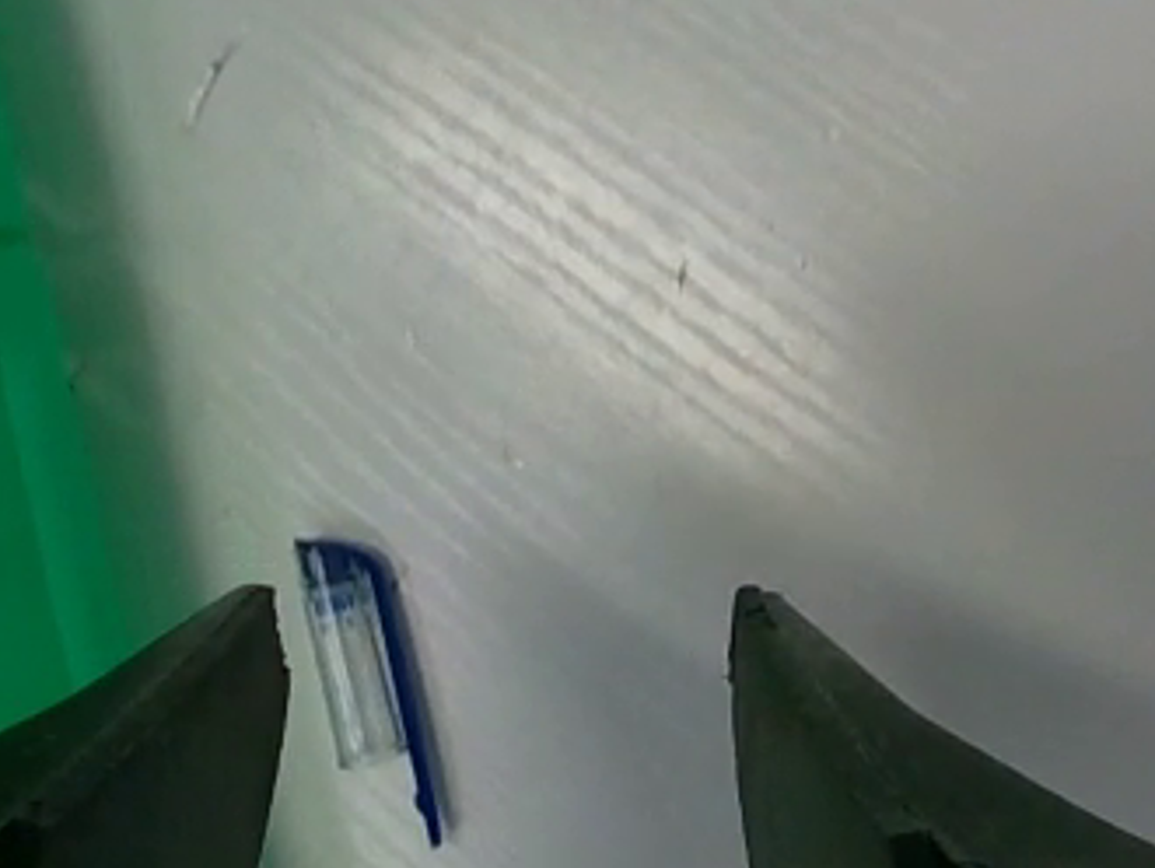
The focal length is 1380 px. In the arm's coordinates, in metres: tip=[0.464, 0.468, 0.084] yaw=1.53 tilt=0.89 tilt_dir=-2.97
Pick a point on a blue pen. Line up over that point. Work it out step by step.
Blue pen: pixel (365, 663)
Where the gripper would land: (613, 573)
Offset right in the picture ≈ -0.038 m
Offset up in the picture ≈ -0.016 m
Picture right, in the arm's axes = (cos(yaw), sin(yaw)) = (cos(1.53), sin(1.53)) = (0.041, 0.999)
Picture up, in the arm's axes = (-sin(yaw), cos(yaw)) = (-0.999, 0.041)
Move = offset right × picture right + offset up × picture up = -0.038 × (0.041, 0.999) + (-0.016) × (-0.999, 0.041) = (0.014, -0.039) m
New position = tip + move = (0.464, 0.468) + (0.014, -0.039) = (0.478, 0.429) m
Distance to move = √(0.014² + (-0.039)²) = 0.041 m
Lined up before the move (within 0.02 m)? 0.041 ≥ 0.02, so no
